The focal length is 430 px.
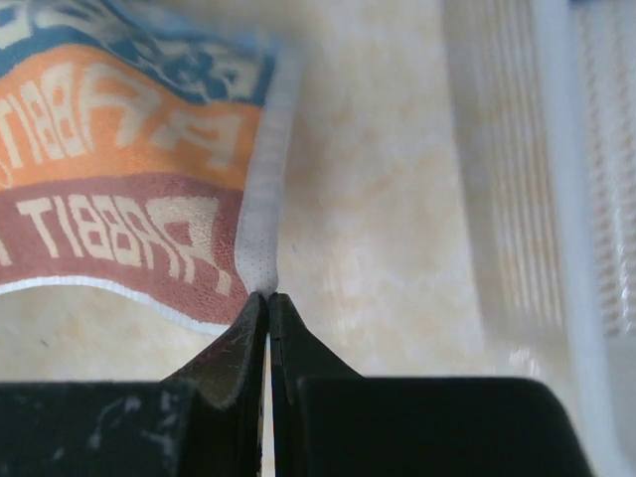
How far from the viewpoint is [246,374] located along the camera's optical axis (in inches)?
3.11

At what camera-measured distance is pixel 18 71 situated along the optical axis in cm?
22.1

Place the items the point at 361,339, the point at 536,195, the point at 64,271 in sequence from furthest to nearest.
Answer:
the point at 361,339
the point at 536,195
the point at 64,271

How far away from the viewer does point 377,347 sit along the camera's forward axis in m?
0.314

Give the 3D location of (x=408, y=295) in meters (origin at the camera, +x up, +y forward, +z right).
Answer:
(-0.040, 0.306, 0.063)

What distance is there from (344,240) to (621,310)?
17.9cm

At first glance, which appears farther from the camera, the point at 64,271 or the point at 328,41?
the point at 328,41

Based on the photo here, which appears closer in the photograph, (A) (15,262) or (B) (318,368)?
(B) (318,368)

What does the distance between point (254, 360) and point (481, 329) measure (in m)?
0.249

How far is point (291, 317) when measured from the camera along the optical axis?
0.116m

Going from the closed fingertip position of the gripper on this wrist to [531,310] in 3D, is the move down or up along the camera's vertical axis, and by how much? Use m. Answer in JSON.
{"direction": "down", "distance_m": 0.026}

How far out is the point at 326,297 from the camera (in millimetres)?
317

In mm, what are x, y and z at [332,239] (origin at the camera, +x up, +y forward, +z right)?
(-1, 313, 10)

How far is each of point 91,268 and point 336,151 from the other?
0.179m

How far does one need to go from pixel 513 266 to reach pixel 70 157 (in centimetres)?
28.0

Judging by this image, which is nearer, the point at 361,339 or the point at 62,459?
the point at 62,459

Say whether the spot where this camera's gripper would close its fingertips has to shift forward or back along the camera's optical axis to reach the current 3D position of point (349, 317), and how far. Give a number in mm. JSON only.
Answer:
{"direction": "forward", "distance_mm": 167}

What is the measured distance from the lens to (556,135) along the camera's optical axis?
280mm

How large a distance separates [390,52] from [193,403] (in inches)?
11.84

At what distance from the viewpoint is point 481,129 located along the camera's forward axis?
288 mm

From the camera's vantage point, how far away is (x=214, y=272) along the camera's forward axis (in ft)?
0.610

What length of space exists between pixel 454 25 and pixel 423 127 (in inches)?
2.63

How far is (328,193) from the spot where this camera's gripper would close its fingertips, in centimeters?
17.3

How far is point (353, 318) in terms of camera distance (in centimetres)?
31.5

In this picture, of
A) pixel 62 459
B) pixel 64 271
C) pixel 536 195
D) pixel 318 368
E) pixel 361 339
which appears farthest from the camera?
pixel 361 339

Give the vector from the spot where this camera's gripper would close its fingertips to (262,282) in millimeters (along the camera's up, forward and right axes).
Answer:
(4, 16, -5)

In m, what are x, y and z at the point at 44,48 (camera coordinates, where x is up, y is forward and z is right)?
(0.098, 0.209, -0.141)
